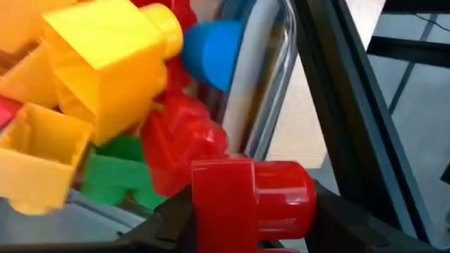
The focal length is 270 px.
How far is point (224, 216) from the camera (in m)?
0.08
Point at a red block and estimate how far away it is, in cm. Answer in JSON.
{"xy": [184, 139], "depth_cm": 13.1}
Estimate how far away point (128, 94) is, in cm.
12.4
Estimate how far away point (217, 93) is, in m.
0.21
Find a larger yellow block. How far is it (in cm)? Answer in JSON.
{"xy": [111, 40], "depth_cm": 10.5}
